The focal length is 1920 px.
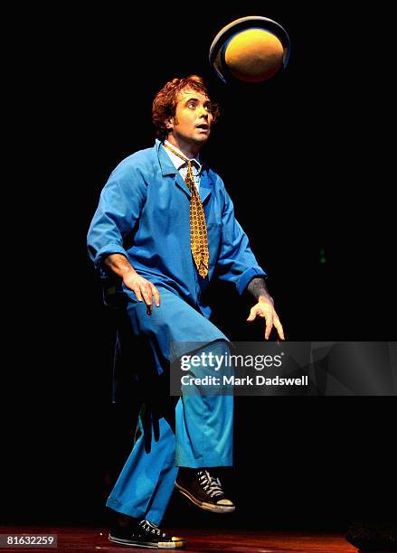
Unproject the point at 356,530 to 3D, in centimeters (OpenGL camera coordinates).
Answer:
(41, -67, -503)

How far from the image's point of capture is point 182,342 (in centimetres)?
516

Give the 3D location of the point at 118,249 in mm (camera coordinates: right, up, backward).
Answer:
(-214, 71, -5129)

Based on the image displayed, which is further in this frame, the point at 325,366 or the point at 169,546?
the point at 325,366

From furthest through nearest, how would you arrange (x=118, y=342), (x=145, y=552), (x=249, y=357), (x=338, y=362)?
1. (x=338, y=362)
2. (x=249, y=357)
3. (x=118, y=342)
4. (x=145, y=552)

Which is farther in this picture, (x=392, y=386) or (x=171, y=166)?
(x=392, y=386)

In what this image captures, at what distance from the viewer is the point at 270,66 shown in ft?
19.5

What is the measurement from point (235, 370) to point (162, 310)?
1336 mm

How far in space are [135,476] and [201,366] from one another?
0.45 m

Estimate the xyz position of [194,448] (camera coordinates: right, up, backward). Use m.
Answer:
(-0.01, -0.44, -4.96)

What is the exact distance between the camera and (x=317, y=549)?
511 cm

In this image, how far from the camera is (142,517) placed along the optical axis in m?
5.24

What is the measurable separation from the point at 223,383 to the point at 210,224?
0.75 meters

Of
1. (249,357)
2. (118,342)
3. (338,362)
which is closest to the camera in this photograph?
(118,342)

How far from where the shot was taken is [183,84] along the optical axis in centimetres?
591

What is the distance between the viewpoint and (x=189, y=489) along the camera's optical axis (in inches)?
206

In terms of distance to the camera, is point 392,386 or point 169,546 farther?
point 392,386

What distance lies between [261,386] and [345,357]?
45cm

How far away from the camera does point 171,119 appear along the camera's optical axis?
19.3 feet

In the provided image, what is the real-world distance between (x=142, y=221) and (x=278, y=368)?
2.61 meters

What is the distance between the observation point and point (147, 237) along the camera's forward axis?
5.49 meters

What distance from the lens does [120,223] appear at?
17.7 ft

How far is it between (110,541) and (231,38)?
5.40 feet
